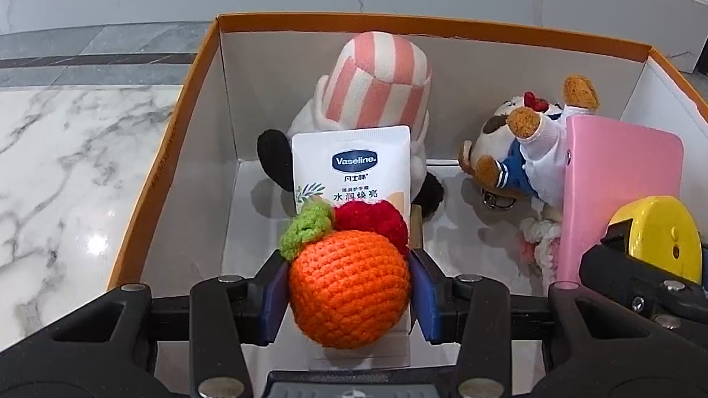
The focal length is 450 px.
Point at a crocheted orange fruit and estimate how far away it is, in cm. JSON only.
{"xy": [348, 282], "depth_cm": 11.6}
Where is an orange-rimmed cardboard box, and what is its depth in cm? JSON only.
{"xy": [210, 215], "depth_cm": 20.9}
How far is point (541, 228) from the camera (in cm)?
21.1
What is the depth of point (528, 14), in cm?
122.2
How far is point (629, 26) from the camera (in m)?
1.203
